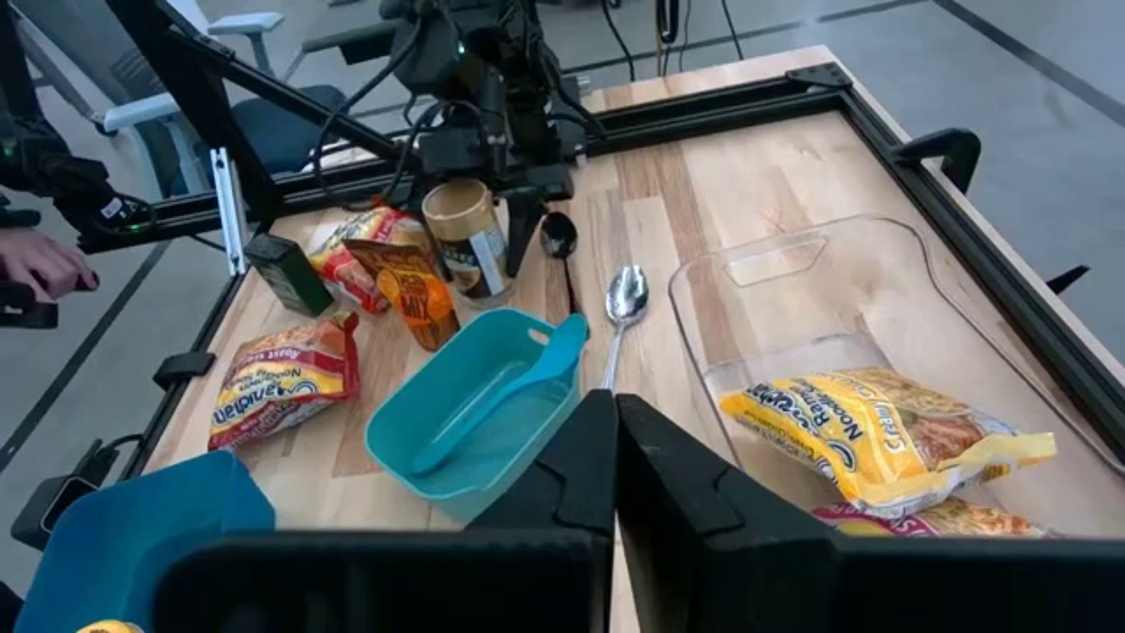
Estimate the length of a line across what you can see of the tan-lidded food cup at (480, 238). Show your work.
Actual size ≈ 5.7 cm
Edge pixels: (442, 253), (501, 231)
Size in the image = √((501 - 442)² + (253 - 231)²) = 63 px
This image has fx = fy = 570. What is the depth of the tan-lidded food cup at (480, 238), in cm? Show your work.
Depth = focal length · actual size / size in the image = 570 · 5.7 / 63 = 51.6 cm
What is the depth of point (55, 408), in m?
1.83
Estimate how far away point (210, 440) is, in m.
0.46
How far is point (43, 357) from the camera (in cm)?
203.4
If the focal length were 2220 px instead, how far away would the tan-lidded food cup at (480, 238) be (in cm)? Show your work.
Depth = focal length · actual size / size in the image = 2220 · 5.7 / 63 = 200.9 cm
